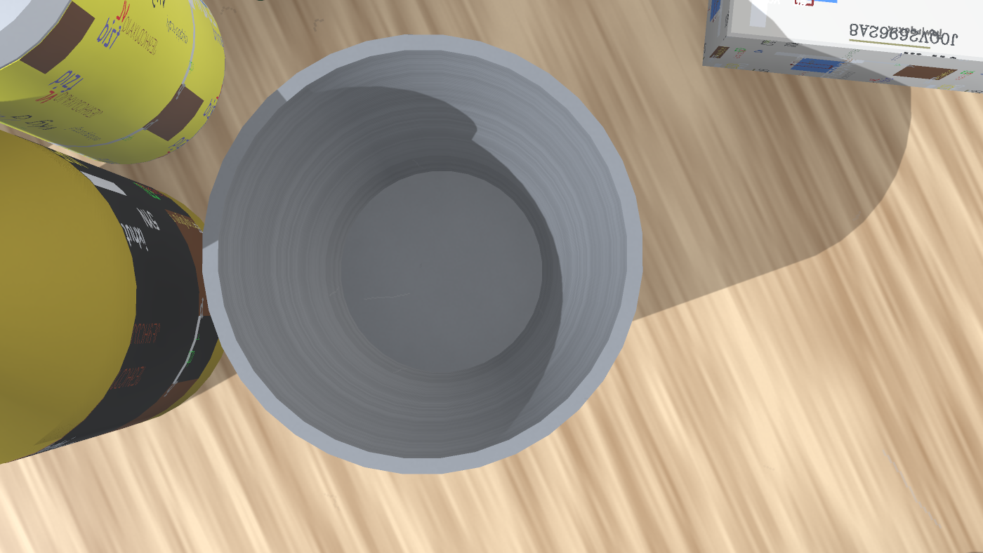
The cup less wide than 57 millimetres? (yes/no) No.
